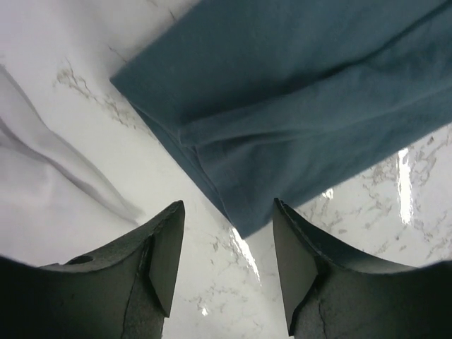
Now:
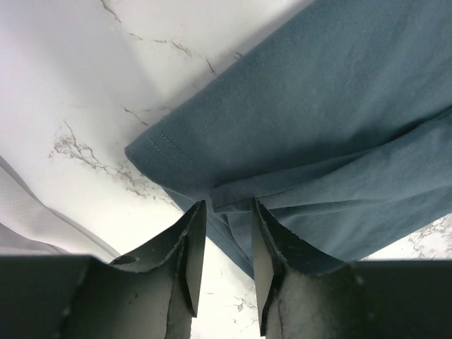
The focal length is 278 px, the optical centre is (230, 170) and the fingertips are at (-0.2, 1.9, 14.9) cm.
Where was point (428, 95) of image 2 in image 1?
[348, 41]
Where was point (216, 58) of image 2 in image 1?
[176, 8]
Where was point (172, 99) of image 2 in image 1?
[145, 40]
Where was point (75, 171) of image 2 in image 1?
[72, 99]
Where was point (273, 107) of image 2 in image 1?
[222, 47]
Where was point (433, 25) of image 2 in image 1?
out of view
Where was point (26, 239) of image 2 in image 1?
[30, 150]
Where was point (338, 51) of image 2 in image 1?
[269, 3]
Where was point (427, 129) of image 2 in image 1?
[349, 69]
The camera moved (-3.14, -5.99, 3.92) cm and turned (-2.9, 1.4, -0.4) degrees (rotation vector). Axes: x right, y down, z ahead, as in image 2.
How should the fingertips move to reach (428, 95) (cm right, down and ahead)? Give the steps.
In image 1: (348, 41)
Lens distortion: small
With the camera's turn undone = (348, 41) rotated by (2.9, -1.4, 0.4) degrees = (344, 26)
Parallax in x = 344 - 428 = -84 px
Pixels from centre = 344 - 230 = 114 px
Depth = (focal length * move right - pixels from centre * move ahead) / parallax = (278 * (-3.14) - 114 * 3.92) / (-84) = (-872.92 - 446.88) / (-84) = -1319.8 / (-84) = 15.7 cm
Right of the camera ~ 11.4 cm
Down from the camera ~ -4.3 cm
Offset = (right, down, depth) - fingertips = (11.4, -4.3, 15.7) - (-0.2, 1.9, 14.9) = (11.6, -6.2, 0.8) cm
If I closed now, would that point be between the fingertips? no
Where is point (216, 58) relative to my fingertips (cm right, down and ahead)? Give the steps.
In image 1: (176, 8)
Lens distortion: small
With the camera's turn undone = (176, 8) rotated by (2.9, -1.4, 0.4) degrees = (168, -13)
Parallax in y = -13 - 58 = -71 px
Pixels from centre = -13 - 170 = -183 px
Depth = (focal length * move down - pixels from centre * move ahead) / parallax = (278 * (-5.99) - (-183) * 3.92) / (-71) = (-1665.22 - (-717.36)) / (-71) = -947.86 / (-71) = 13.4 cm
Right of the camera = (x - centre x) * depth / focal length = (216 - 230) * 13.4 / 278 = -0.7 cm
Down from the camera = (y - centre y) * depth / focal length = (58 - 170) * 13.4 / 278 = -5.4 cm
Offset = (right, down, depth) - fingertips = (-0.7, -5.4, 13.4) - (-0.2, 1.9, 14.9) = (-0.5, -7.3, -1.5) cm
If I closed now, would that point be between the fingertips? no
